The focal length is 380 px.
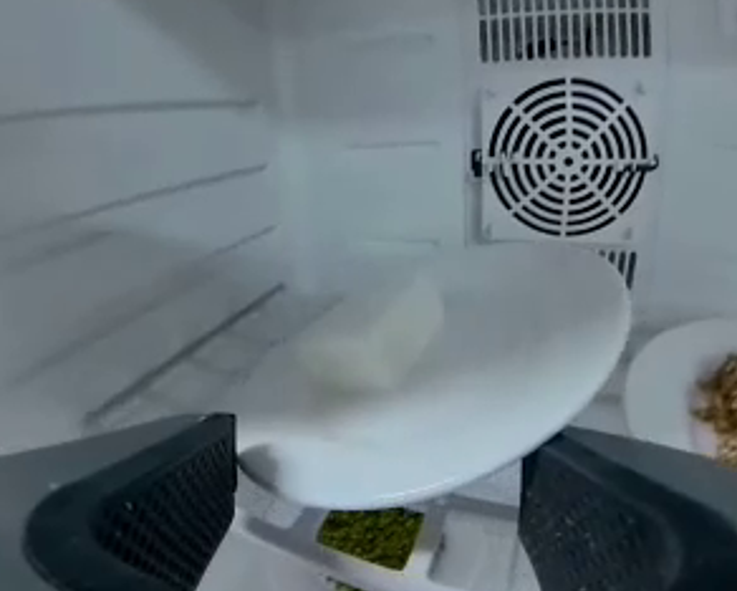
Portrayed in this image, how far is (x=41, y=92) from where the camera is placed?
100 millimetres

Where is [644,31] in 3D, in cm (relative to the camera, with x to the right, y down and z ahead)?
(13.7, -12.4, 13.4)

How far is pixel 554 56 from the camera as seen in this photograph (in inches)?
6.16

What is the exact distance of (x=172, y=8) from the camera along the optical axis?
0.139 m

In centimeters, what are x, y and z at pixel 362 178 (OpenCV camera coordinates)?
(-0.4, -7.2, 22.5)

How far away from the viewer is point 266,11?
18.8 cm

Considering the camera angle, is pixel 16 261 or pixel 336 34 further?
pixel 336 34

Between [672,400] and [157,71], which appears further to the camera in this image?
[157,71]

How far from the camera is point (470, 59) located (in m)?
0.173

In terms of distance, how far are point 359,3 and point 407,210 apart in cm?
12.5

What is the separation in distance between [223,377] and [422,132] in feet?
0.545

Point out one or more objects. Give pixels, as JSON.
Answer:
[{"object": "white plate", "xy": [425, 339]}]

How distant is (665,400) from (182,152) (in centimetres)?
23.4

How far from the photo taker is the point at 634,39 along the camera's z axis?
0.138 m

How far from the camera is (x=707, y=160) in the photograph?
0.146 meters

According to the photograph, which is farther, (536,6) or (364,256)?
(364,256)

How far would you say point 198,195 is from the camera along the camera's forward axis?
7.15 inches

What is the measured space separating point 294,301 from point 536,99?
0.637 feet
